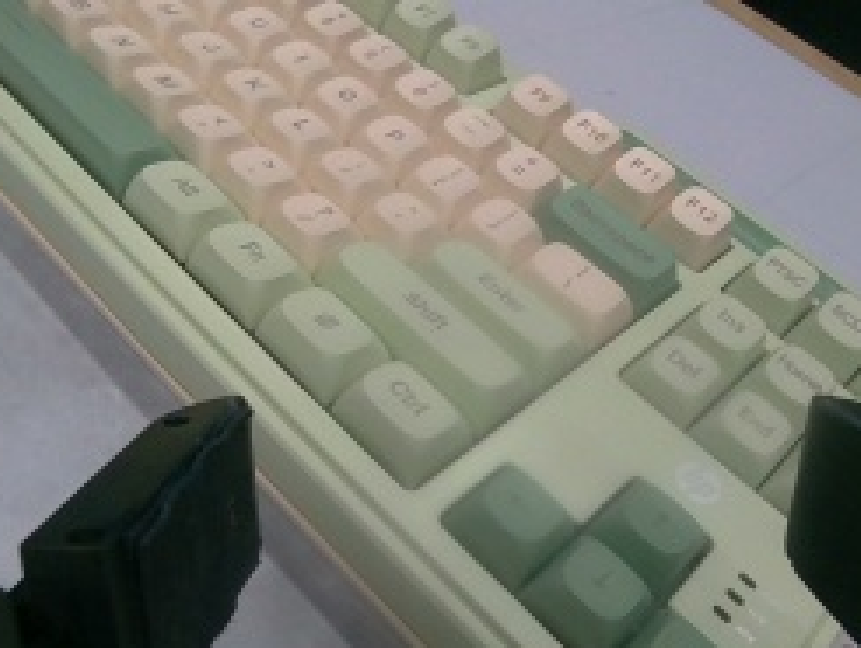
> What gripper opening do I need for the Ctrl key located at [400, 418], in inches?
About 0.9in.
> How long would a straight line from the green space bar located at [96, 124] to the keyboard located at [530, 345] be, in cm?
About 10.9cm.
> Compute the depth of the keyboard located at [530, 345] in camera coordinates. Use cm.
About 15.9cm.
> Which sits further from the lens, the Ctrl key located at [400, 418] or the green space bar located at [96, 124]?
The green space bar.
